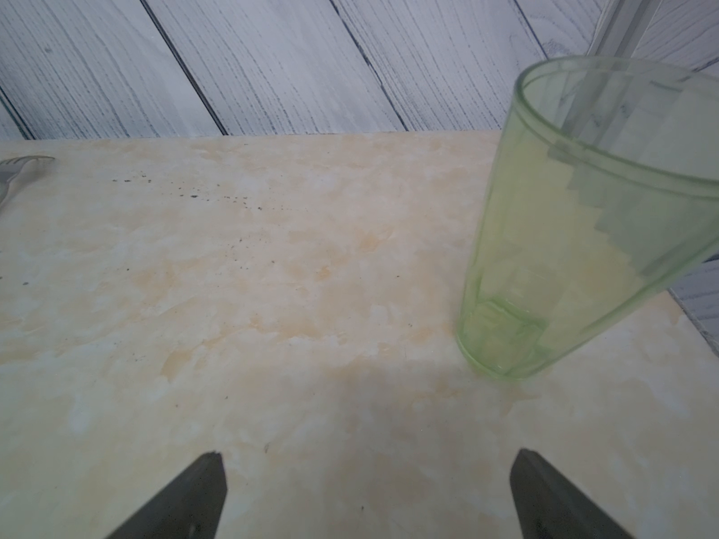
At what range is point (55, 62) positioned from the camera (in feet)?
1.109

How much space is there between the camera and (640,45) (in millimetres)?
303

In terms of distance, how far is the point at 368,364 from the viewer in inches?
7.32

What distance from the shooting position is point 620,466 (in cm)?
14.7

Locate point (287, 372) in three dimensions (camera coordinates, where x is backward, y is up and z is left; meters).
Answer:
(-0.184, -0.058, 0.043)

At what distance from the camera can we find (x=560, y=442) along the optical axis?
0.508ft

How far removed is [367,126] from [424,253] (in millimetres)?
199

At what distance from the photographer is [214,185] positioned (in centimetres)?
30.2

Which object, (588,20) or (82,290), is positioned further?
(588,20)

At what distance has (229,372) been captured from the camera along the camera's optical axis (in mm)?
185

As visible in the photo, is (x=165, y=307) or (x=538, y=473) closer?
(x=538, y=473)

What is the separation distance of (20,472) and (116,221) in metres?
0.181

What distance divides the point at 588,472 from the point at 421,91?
34.9 centimetres

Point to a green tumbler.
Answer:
(600, 210)

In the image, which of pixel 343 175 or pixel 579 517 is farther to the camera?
pixel 343 175

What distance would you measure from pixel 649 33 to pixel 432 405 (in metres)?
0.402

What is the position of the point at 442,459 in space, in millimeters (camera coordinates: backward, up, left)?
(-153, -92, -44)

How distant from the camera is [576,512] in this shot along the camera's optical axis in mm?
63
